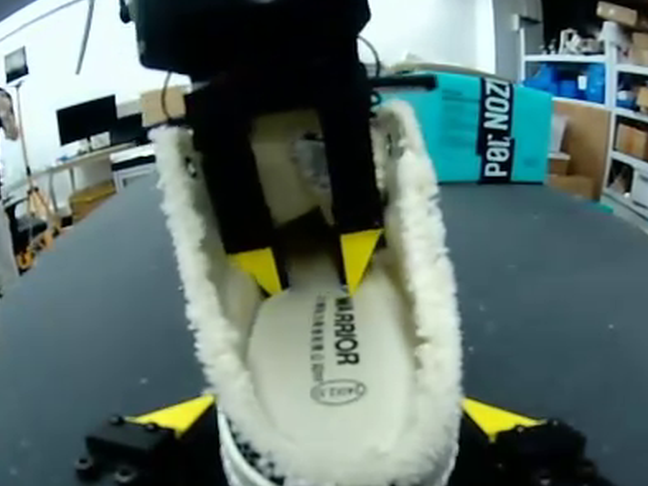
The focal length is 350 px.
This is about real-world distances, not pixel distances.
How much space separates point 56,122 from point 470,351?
11.331 feet

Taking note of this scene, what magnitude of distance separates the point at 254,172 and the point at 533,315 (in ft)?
0.54

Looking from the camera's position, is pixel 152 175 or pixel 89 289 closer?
pixel 89 289

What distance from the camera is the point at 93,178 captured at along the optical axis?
9.533 ft

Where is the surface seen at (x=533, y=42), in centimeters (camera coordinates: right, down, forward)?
(244.0, -245.8, 304.3)

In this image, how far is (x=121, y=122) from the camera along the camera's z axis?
2.69m

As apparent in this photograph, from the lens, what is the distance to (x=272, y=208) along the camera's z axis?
6.82 inches

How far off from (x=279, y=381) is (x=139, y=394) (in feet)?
0.25

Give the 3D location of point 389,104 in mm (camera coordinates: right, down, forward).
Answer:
(26, -57, 131)

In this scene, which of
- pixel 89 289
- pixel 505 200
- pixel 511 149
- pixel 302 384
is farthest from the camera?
pixel 511 149

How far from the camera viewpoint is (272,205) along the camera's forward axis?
17.2 cm

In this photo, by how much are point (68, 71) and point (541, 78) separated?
473.1 cm

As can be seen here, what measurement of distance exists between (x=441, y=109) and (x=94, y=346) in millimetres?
422

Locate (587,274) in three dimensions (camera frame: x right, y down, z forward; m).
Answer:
(0.196, 0.019, 0.202)

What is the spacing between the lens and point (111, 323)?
179mm

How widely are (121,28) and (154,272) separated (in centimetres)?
363.1

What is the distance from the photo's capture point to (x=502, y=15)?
2.99m

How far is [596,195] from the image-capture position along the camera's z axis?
1634 mm

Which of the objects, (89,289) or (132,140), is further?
(132,140)

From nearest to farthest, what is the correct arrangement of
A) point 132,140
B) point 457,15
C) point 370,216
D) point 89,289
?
point 370,216 < point 89,289 < point 132,140 < point 457,15

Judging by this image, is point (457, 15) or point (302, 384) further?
point (457, 15)

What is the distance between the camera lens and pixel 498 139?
1.362 ft

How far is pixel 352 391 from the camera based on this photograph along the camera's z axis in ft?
0.32
